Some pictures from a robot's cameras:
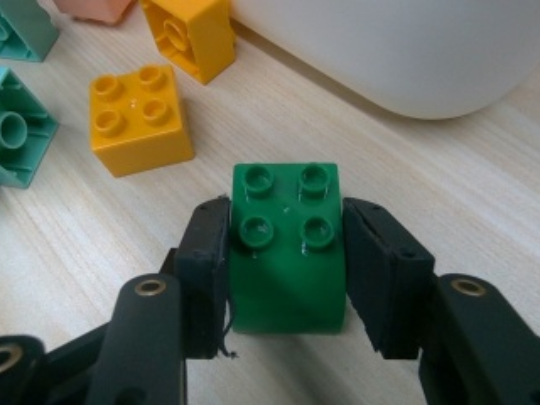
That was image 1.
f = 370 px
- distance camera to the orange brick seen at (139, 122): 12 cm
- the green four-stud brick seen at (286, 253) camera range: 9 cm
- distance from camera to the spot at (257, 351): 11 cm
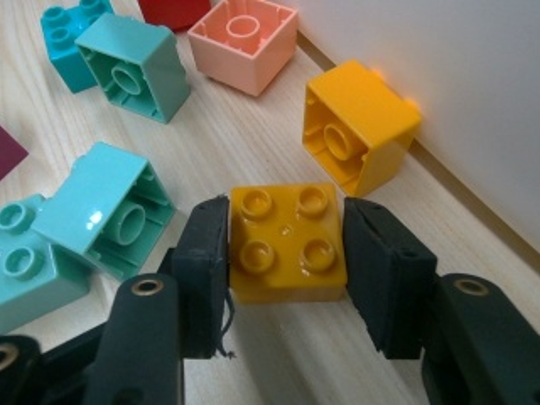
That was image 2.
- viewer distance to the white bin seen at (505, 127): 9 cm
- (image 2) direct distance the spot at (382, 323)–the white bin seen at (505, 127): 6 cm
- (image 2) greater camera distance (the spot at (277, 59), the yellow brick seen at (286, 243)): the spot at (277, 59)
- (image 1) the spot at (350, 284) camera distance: 9 cm
